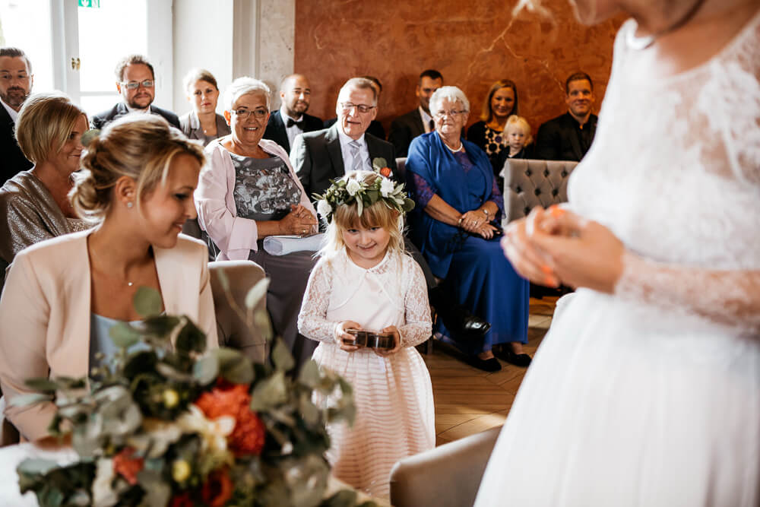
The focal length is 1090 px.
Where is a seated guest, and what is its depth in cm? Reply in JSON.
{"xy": [257, 205], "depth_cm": 373.6}
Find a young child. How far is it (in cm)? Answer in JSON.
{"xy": [373, 305], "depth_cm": 296.5}
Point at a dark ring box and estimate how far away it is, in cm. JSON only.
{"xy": [370, 339], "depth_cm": 280.9}
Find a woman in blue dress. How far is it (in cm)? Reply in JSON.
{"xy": [465, 232], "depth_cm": 430.2}
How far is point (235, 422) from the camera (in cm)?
161.4
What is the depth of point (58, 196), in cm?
312.4
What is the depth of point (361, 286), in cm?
296.9
